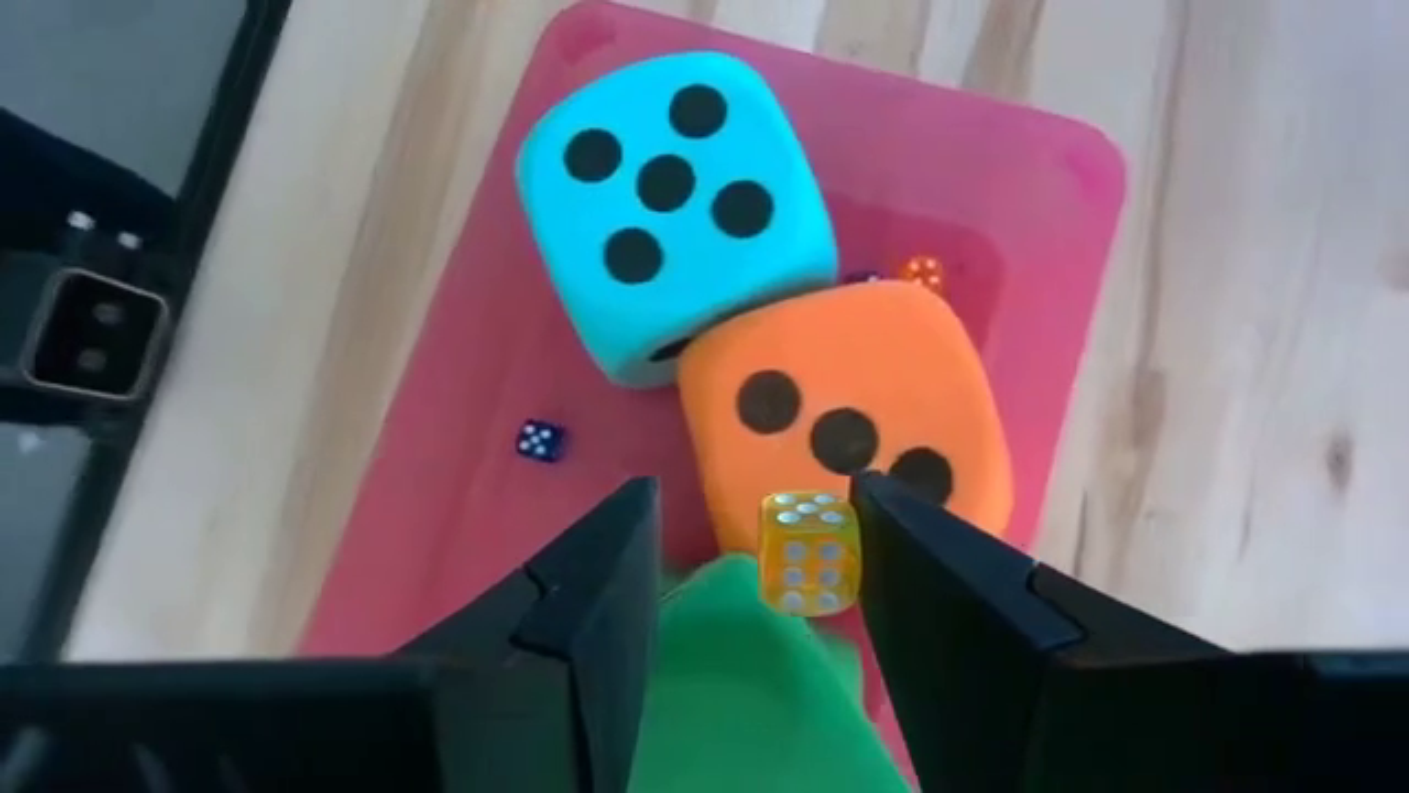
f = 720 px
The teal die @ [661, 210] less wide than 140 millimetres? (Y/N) Y
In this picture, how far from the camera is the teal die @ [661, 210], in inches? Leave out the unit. 7.9
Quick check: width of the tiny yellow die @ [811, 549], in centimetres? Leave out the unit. 1.3
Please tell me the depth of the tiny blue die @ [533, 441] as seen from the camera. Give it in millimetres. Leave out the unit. 269
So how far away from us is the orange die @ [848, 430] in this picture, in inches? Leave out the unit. 7.3
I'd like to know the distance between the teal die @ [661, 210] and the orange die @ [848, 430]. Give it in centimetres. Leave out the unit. 7.9
